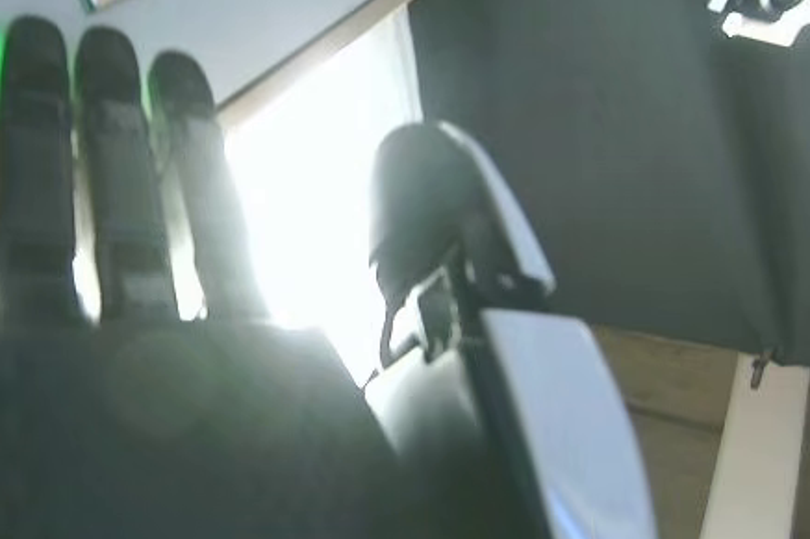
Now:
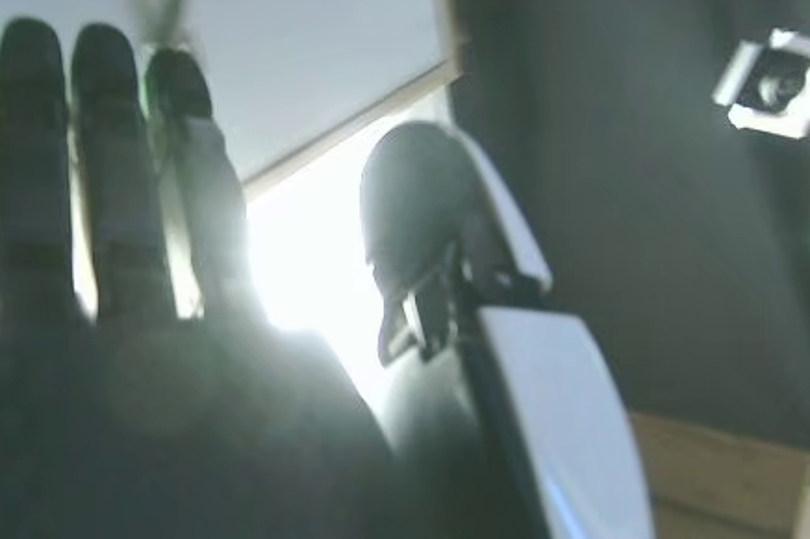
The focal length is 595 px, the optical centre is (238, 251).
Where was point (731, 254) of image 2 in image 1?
[685, 167]
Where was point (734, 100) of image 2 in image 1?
[730, 6]
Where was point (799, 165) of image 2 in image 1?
[756, 75]
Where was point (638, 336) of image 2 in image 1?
[592, 250]
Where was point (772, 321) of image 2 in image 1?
[721, 231]
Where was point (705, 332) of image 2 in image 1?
[656, 244]
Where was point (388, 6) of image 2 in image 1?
out of view
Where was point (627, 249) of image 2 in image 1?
[584, 164]
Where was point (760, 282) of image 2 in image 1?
[712, 193]
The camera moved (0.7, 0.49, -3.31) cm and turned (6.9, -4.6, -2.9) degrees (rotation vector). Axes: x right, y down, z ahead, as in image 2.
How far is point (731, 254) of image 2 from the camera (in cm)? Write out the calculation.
Same point in image 1: (685, 167)
Lens distortion: too large to triangulate
Depth ≈ 77.7 cm
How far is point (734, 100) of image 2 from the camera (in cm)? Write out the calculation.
Same point in image 1: (730, 6)
Lens distortion: too large to triangulate
Depth ≈ 32.6 cm
